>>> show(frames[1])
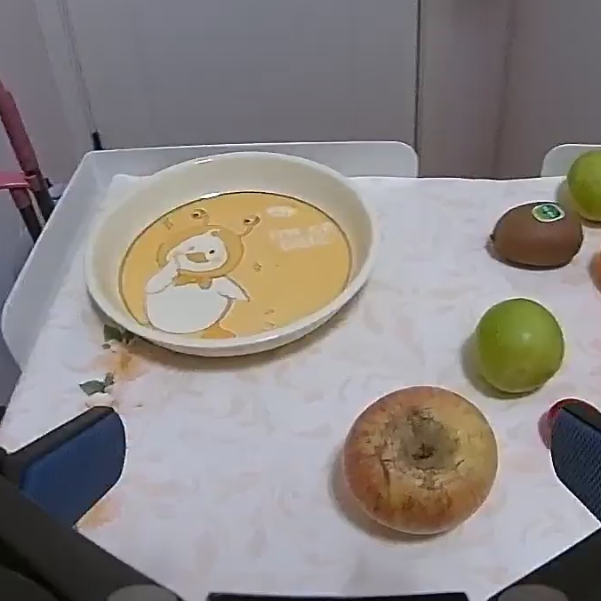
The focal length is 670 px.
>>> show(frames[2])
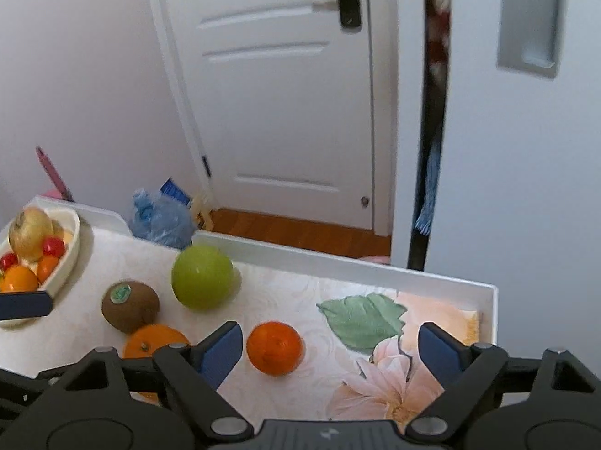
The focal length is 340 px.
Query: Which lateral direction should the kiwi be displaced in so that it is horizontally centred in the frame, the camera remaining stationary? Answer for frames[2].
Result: right
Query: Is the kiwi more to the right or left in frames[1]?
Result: right
